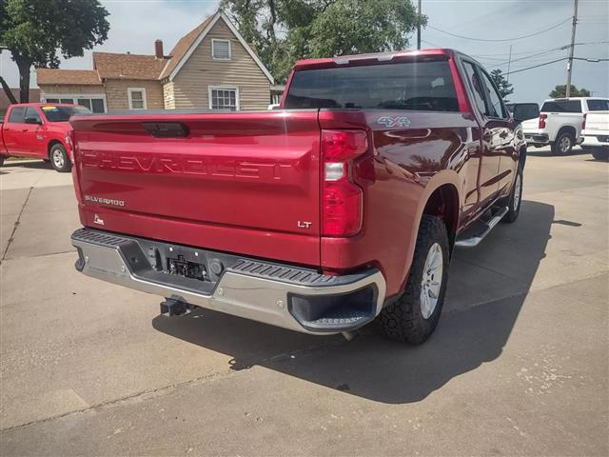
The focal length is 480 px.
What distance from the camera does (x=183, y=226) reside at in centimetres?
289

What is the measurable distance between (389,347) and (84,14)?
34.2 m

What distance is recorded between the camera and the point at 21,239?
21.1 ft

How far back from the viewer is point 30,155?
14047 mm

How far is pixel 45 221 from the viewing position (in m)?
7.44

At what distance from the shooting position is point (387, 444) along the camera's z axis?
2396 millimetres

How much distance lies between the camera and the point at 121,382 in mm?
2973

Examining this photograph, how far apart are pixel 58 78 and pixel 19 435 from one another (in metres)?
26.4

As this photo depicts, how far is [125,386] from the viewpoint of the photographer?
2930 mm

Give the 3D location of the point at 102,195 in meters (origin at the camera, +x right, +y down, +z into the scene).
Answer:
(-1.38, -0.22, 3.29)

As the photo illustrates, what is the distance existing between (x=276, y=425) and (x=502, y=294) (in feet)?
8.86

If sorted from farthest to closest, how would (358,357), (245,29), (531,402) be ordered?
(245,29) → (358,357) → (531,402)

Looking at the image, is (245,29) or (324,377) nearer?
(324,377)

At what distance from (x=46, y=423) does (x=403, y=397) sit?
1.98 meters

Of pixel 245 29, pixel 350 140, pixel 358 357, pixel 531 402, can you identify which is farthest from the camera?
pixel 245 29

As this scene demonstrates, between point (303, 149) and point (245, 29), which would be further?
point (245, 29)

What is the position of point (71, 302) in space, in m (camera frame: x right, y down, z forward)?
(-2.05, 0.65, 4.25)

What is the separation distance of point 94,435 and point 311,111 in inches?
77.9

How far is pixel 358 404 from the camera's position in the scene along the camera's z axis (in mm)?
2736

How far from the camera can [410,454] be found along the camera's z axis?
7.61 ft

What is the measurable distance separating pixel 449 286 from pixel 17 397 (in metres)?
3.55

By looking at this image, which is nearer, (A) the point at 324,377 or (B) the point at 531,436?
(B) the point at 531,436

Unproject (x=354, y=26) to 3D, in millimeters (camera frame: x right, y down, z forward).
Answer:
(2596, -10509, 25031)
